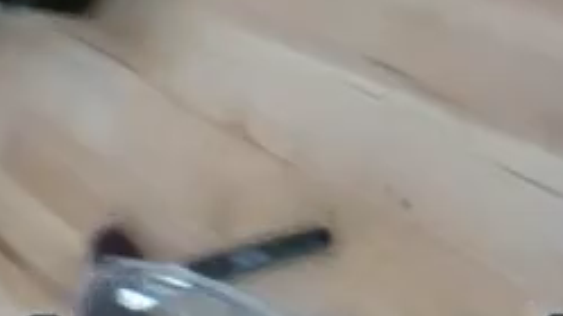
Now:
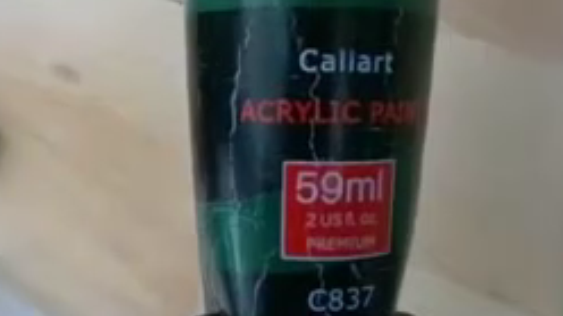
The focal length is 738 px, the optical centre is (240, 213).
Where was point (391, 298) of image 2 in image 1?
moved
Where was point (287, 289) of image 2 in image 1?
moved
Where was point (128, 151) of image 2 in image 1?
[444, 262]
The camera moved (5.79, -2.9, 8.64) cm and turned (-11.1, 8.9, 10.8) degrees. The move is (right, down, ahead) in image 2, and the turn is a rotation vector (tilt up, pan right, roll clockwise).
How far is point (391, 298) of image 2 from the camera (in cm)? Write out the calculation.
Match in image 1: it moved, so can't triangulate
Estimated depth ~ 9.6 cm
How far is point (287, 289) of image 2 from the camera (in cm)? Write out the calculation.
Match in image 1: it moved, so can't triangulate
Estimated depth ~ 9.0 cm
